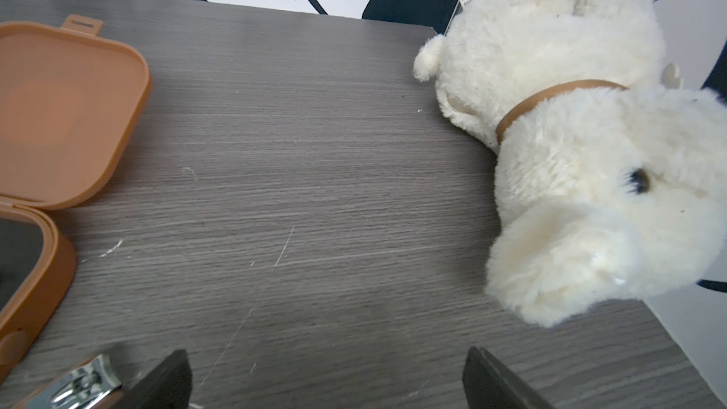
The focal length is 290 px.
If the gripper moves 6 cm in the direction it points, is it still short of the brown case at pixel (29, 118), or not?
Yep.
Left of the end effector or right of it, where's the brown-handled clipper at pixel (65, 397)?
left
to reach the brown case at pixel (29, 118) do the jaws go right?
Nope.
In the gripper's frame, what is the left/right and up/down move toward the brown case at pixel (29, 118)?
Left 17.5 cm and up 5.3 cm.
